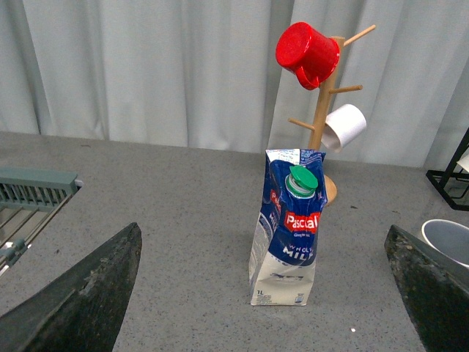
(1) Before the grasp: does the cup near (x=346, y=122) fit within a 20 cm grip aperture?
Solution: Yes
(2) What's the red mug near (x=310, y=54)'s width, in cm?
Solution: 6.5 cm
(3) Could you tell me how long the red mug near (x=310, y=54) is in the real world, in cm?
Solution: 9.1 cm
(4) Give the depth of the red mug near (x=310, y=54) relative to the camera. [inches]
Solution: 15.8 in
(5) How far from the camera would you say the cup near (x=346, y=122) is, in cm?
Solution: 52.2 cm
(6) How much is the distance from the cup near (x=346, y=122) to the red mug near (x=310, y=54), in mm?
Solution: 168 mm
